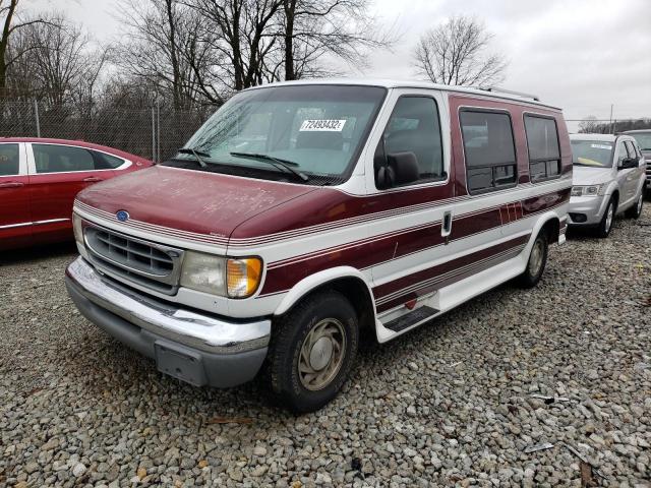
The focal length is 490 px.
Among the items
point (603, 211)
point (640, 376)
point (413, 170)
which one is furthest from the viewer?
point (603, 211)

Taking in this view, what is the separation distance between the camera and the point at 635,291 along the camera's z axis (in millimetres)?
5770

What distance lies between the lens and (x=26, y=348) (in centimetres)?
388

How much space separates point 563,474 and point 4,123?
37.2 feet

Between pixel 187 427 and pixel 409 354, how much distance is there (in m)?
1.87

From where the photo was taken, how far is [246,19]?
21.6 metres

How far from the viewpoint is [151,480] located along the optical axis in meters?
2.57

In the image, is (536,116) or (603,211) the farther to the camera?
(603,211)

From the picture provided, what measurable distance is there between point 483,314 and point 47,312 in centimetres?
424

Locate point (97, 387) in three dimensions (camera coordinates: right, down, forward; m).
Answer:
(-1.56, 0.98, 3.34)

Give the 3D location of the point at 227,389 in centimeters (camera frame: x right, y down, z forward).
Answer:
(-68, 102, 342)

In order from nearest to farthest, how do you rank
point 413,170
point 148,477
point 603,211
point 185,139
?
point 148,477
point 413,170
point 603,211
point 185,139

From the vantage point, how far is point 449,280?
13.6ft

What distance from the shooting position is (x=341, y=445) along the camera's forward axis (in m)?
2.90

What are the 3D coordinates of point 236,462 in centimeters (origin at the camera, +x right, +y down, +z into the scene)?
(-50, 122, 273)

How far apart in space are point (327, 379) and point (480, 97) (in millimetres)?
2875

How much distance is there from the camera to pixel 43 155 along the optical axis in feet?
20.5

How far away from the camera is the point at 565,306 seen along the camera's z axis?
17.3ft

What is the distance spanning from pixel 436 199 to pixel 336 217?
44.2 inches

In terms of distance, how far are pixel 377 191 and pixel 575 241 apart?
6575mm

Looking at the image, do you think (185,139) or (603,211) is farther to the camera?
(185,139)

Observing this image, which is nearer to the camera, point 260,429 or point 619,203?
point 260,429

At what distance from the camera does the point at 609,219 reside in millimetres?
8742
